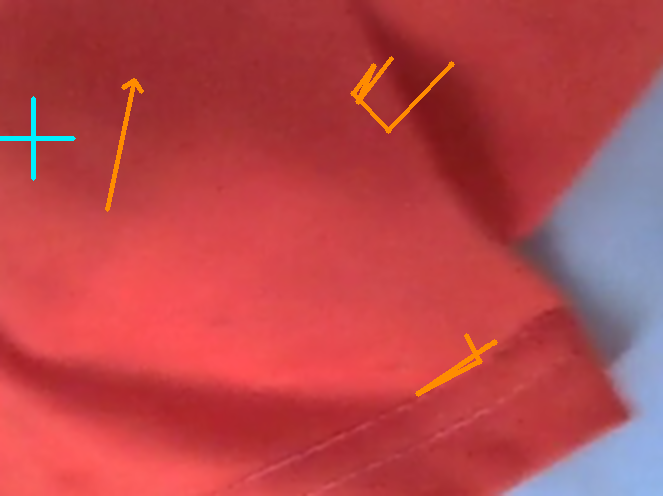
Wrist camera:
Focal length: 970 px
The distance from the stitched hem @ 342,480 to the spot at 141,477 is 3.7 cm.
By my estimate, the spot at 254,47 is 14.7 cm from the camera.
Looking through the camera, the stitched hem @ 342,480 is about 14.9 cm away.
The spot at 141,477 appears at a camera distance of 16.3 cm.
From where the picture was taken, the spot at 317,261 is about 14.5 cm away.
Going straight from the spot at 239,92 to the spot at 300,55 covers 1.1 cm.
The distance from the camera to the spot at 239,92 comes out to 14.8 cm.
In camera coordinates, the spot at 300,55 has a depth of 14.5 cm.
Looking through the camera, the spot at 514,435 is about 14.1 cm away.
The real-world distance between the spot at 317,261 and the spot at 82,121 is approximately 4.6 cm.
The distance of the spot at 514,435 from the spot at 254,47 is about 6.9 cm.
